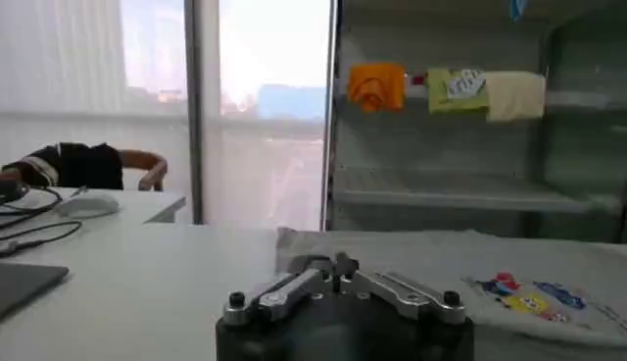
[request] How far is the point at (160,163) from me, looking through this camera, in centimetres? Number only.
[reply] 143.8
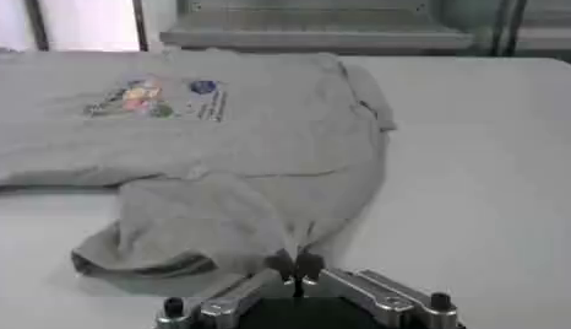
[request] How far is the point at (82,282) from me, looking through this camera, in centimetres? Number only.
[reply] 21.4
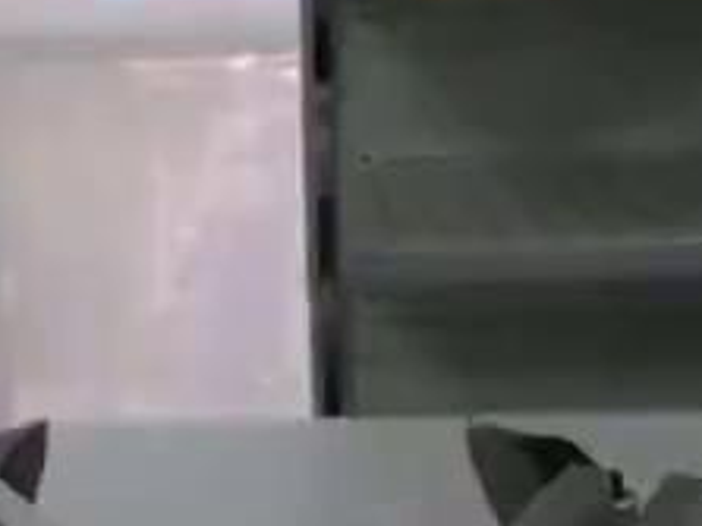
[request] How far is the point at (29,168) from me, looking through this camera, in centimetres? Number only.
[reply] 172.0
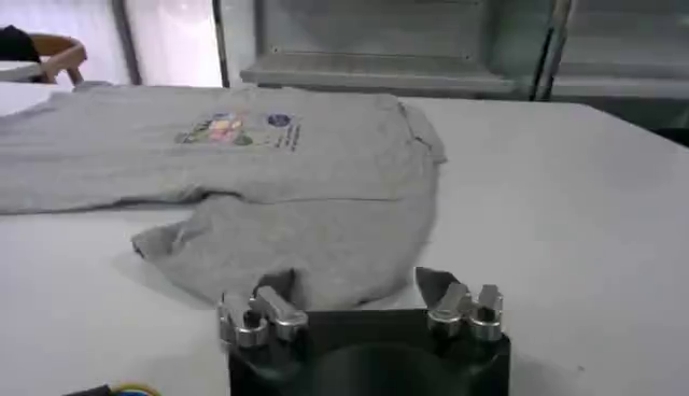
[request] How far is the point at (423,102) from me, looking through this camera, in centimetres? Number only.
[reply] 64.9
